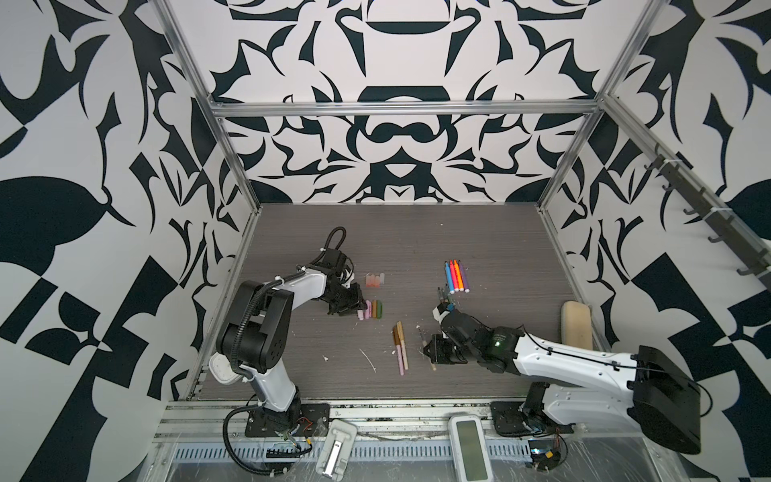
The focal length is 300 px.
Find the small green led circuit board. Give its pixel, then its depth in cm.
(543, 452), 71.9 cm
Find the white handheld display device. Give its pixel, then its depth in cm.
(470, 453), 67.0 cm
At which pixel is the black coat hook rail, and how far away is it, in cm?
(725, 227), 55.7 cm
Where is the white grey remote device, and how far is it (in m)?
(335, 454), 0.689 m
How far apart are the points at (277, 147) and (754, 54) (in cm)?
118.0
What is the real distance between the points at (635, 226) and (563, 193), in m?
0.359
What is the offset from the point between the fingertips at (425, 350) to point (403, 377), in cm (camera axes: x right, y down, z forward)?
-6.0, 7.5, 0.7
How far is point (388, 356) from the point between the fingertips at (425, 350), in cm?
11.3
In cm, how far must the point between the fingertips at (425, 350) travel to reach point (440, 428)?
17.9
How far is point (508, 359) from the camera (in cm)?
56.4
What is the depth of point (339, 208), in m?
1.268
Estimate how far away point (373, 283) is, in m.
0.994
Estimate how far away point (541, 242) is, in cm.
113.0
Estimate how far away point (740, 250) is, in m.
0.561
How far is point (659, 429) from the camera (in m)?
0.427
